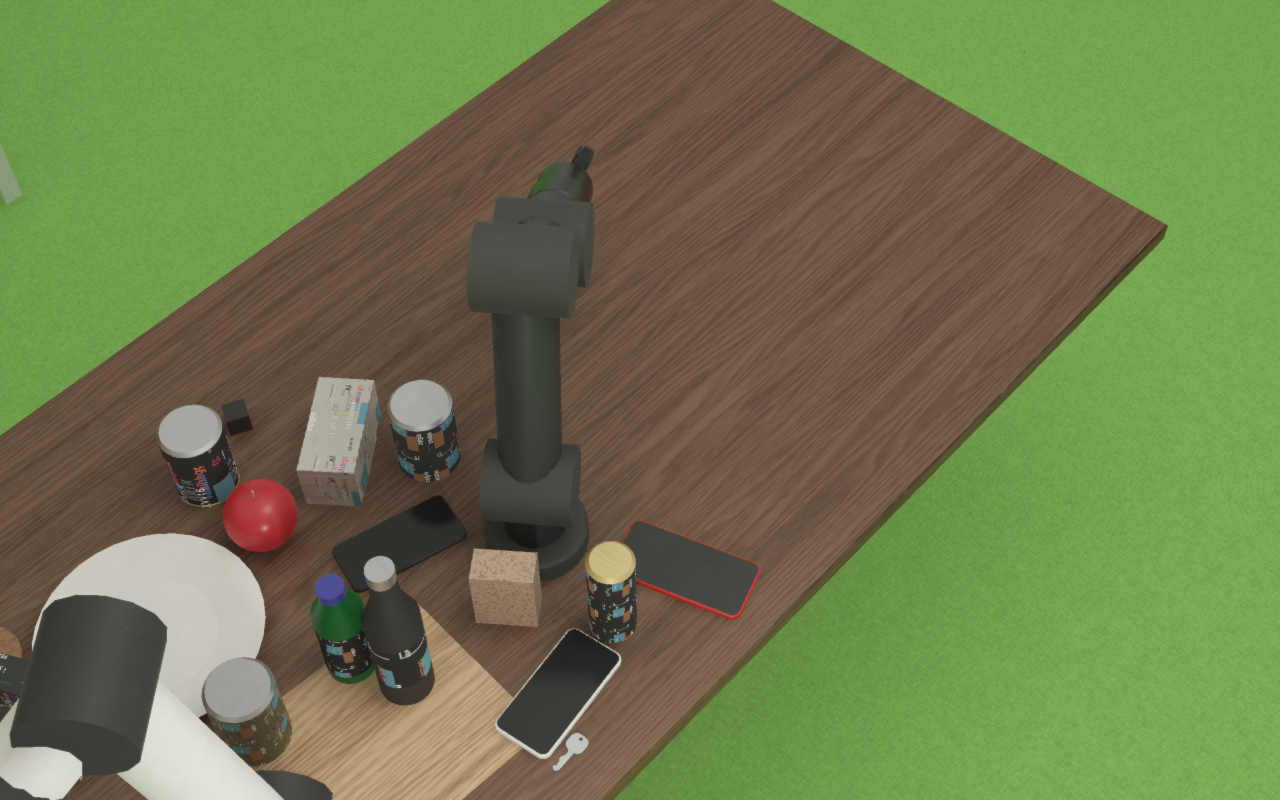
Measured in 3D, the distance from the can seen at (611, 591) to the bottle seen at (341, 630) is 0.28 metres.
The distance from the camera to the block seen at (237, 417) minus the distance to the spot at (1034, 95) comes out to -1.61 metres.
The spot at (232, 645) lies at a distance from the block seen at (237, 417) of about 0.30 metres.
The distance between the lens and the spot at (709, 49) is 2.44 metres.
